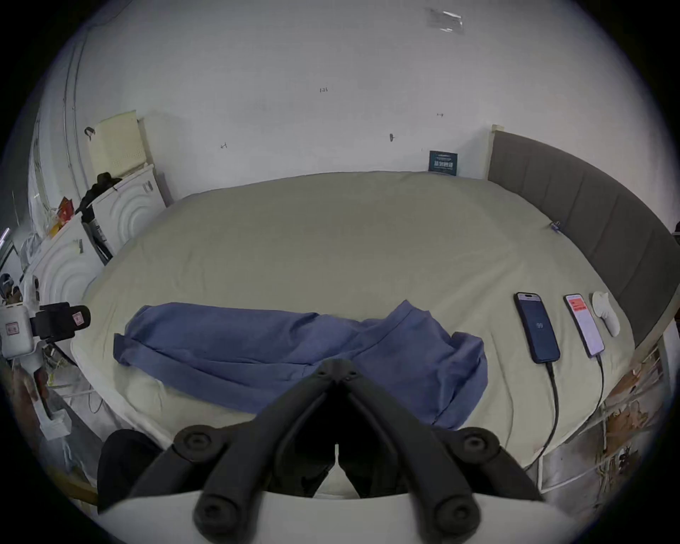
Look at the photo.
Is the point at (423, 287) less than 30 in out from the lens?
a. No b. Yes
b

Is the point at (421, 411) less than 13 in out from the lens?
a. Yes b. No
a

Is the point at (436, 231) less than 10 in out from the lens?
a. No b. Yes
a

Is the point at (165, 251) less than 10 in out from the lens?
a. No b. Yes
a

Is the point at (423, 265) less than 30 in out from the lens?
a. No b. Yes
b

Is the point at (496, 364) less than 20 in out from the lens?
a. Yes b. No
a

